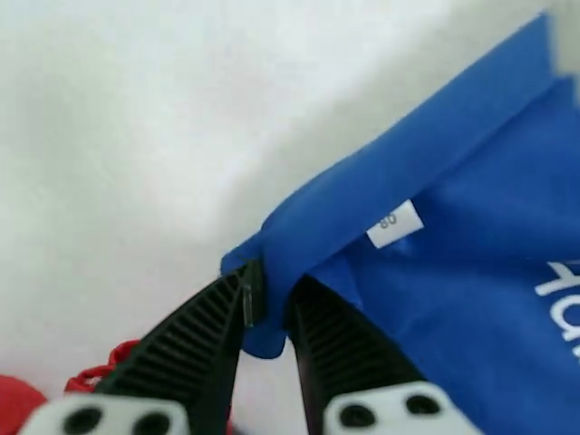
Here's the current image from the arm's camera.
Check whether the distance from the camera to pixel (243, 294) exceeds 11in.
No

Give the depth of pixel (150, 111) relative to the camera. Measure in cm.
Roughly 14.4cm

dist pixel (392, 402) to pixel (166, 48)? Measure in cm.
Roughly 12.7cm

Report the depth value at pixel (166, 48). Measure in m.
Roughly 0.139m

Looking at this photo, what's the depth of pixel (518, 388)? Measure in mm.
Roughly 130mm

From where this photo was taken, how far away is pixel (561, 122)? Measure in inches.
Roughly 4.6in

